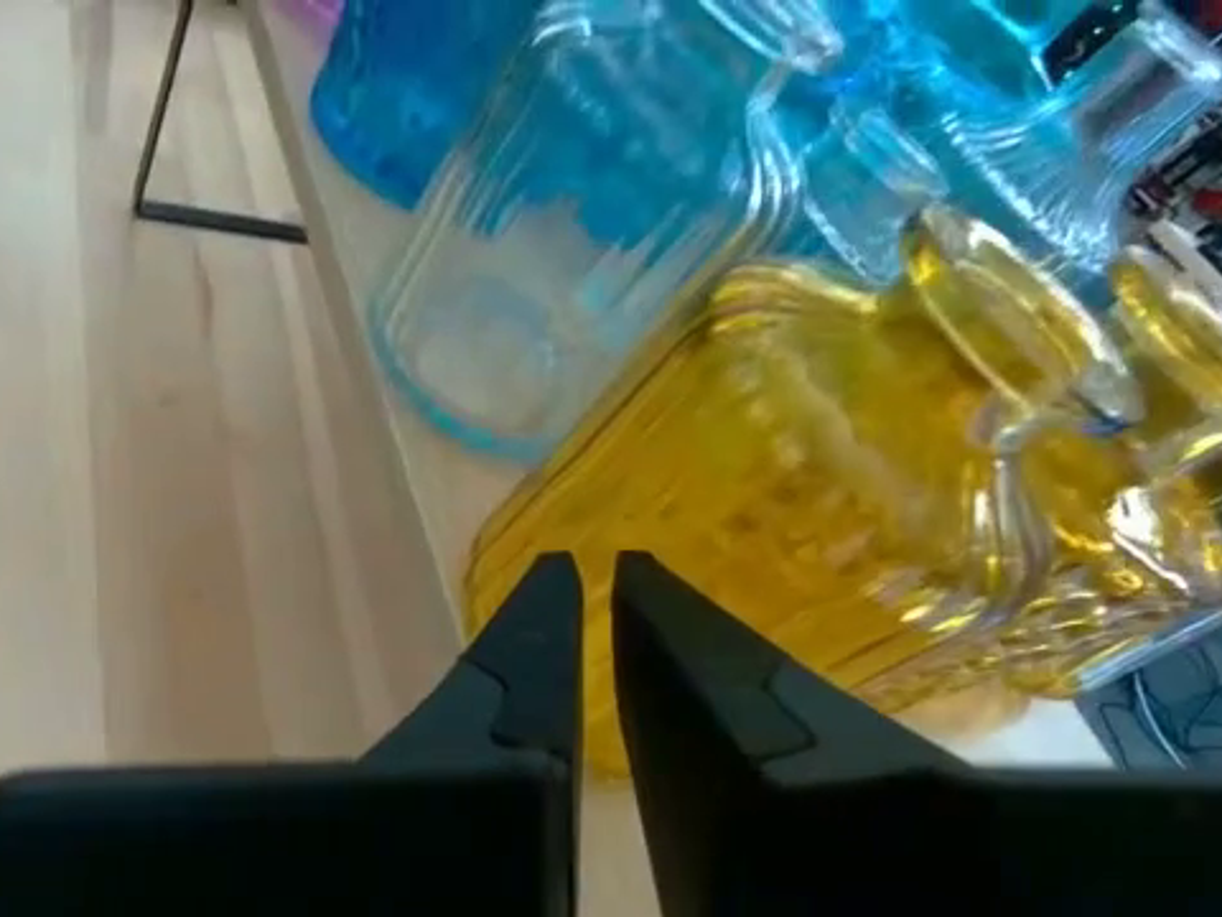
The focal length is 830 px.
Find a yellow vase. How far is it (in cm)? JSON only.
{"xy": [798, 447], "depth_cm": 10.5}
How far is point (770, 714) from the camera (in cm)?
6.4
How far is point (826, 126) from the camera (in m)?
0.179
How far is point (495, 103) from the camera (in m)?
0.147
